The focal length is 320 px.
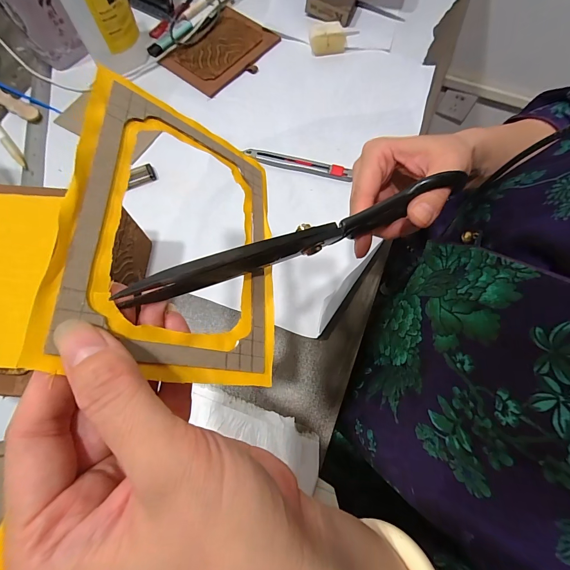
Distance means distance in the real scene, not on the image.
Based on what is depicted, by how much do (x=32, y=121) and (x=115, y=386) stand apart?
0.51m

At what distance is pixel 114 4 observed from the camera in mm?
393

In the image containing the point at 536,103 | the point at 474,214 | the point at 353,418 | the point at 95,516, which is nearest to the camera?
the point at 95,516

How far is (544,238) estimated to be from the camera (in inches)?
7.56

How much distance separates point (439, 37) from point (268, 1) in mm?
281

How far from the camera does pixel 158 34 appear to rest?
1.642 ft

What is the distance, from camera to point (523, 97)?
0.91 m

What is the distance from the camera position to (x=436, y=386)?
8.61 inches

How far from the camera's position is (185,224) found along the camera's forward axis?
15.09 inches

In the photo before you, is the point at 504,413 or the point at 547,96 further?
the point at 547,96

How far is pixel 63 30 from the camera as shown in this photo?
1.453 feet

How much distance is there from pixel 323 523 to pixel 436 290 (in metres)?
0.18

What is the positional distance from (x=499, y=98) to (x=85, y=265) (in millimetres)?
1193

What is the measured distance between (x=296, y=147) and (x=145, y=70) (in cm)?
25.6

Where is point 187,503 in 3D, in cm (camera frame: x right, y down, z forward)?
(-2.8, 6.4, 9.4)

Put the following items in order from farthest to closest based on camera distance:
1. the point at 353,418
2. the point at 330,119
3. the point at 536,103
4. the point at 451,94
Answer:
the point at 451,94, the point at 330,119, the point at 536,103, the point at 353,418

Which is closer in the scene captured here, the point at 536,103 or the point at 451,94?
the point at 536,103

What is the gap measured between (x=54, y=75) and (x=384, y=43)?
0.49 m

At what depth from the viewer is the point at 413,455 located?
0.22 metres

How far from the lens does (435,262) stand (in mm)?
268

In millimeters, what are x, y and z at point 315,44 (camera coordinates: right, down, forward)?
(44, -349, 469)

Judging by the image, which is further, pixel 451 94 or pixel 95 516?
pixel 451 94

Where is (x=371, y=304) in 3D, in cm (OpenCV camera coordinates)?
(9.6, 2.1, 36.0)
